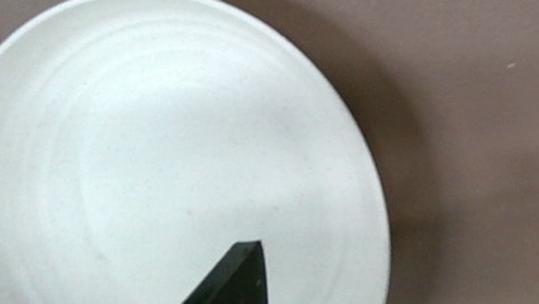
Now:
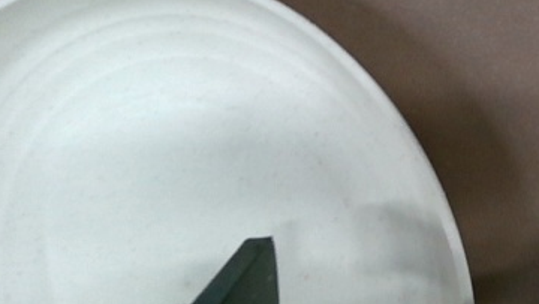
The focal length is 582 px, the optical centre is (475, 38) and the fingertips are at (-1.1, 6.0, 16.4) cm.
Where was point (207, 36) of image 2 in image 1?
[204, 37]
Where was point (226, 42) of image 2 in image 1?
[218, 41]
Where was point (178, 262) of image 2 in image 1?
[184, 197]
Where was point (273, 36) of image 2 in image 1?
[252, 40]
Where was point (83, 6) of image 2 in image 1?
[112, 13]
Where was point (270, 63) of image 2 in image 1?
[250, 58]
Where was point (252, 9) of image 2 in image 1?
[236, 21]
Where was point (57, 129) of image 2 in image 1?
[89, 99]
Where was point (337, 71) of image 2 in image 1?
[299, 68]
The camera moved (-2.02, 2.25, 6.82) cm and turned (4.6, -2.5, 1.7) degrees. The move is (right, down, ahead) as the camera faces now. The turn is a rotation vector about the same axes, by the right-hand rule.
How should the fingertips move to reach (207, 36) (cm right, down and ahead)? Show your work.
In image 1: (204, 37)
Lens distortion: small
Corrected for the turn = (204, 37) rotated by (-4.6, 2.5, -1.7) degrees = (234, 91)
Shift in y = 91 - 36 = 55 px
Pixels from centre = 91 - 38 = 53 px
Depth = (focal length * move down - pixels from centre * move ahead) / shift = (582 * 2.25 - 53 * 6.82) / 55 = (1309.5 - 361.46) / 55 = 948.04 / 55 = 17.2 cm
Right of the camera = (x - centre x) * depth / focal length = (207 - 475) * 17.2 / 582 = -7.9 cm
Down from the camera = (y - centre y) * depth / focal length = (36 - 38) * 17.2 / 582 = -0.1 cm
From the fingertips = (right, down, depth) - fingertips = (-7.9, -0.1, 17.2) - (-1.1, 6.0, 16.4) = (-6.8, -6.1, 0.8) cm
Would the fingertips close on that exact spot? no
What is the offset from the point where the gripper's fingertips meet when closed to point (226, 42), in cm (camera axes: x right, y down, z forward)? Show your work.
In image 1: (218, 41)
Lens distortion: small
Corrected for the turn = (218, 41) rotated by (-4.6, 2.5, -1.7) degrees = (248, 95)
Shift in y = 95 - 42 = 53 px
Pixels from centre = 95 - 38 = 57 px
Depth = (focal length * move down - pixels from centre * move ahead) / shift = (582 * 2.25 - 57 * 6.82) / 53 = (1309.5 - 388.74) / 53 = 920.76 / 53 = 17.4 cm
Right of the camera = (x - centre x) * depth / focal length = (226 - 475) * 17.4 / 582 = -7.4 cm
Down from the camera = (y - centre y) * depth / focal length = (42 - 38) * 17.4 / 582 = 0.1 cm
From the fingertips = (right, down, depth) - fingertips = (-7.4, 0.1, 17.4) - (-1.1, 6.0, 16.4) = (-6.3, -5.9, 1.0) cm
Would the fingertips close on that exact spot? no
